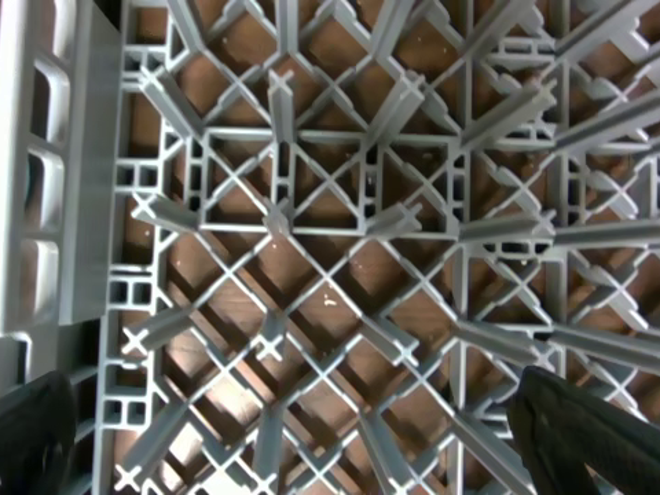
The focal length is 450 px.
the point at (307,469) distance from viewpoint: 258 mm
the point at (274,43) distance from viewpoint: 264 mm
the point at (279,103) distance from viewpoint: 189 mm
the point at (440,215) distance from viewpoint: 265 mm
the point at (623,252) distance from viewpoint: 278 mm
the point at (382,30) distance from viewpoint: 240 mm
